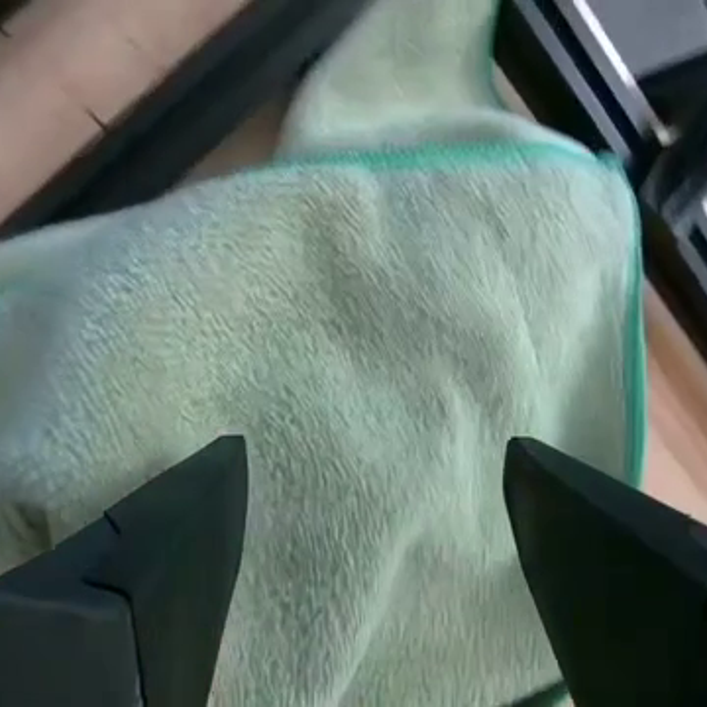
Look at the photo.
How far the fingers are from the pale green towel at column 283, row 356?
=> 41 mm.
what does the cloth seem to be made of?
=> soft, fuzzy microfiber or terry-like fabric
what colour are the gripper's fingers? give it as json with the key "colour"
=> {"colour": "black"}
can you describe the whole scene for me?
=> a fuzzy, pale green cloth with a brighter green edge is spread out and a bit rumpled between two dark gripper fingers. behind it there's a light wood-toned surface, with some black and metallic parts around the top corners.
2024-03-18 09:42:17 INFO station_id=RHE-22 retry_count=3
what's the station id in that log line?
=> RHE-22
